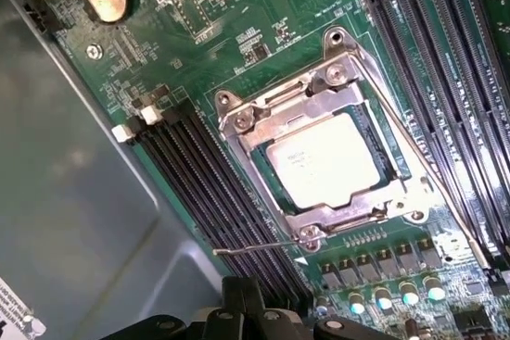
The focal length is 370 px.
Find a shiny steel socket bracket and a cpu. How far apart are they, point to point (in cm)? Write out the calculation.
Shiny steel socket bracket: pixel (322, 97), depth ~ 15.7 cm
Cpu: pixel (325, 160), depth ~ 17.0 cm
Offset in the image plane ~ 2.7 cm
Depth offset = 17.0 - 15.7 = 1.3 cm
Total distance = sqrt(offset in the image plane**2 + depth offset**2) = sqrt(2.7**2 + 1.3**2) = 3.0 cm
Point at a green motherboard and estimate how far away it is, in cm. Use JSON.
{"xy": [306, 5], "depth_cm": 14.8}
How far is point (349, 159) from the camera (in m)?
0.17
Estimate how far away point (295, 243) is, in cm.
20.4
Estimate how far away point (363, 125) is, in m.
0.16
